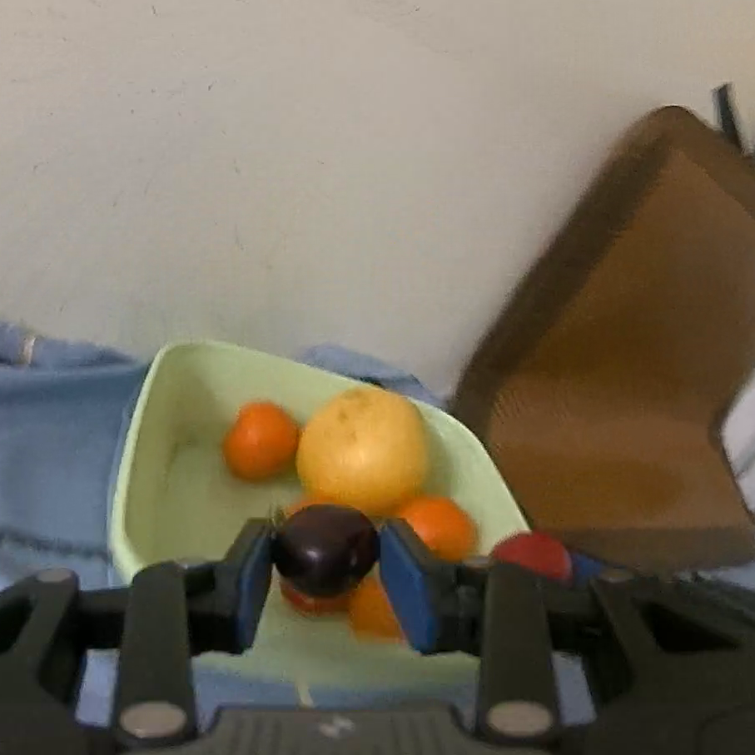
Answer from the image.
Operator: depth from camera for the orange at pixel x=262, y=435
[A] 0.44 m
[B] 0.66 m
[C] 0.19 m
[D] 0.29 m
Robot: D
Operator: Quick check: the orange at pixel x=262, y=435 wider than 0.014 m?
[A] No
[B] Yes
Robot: B
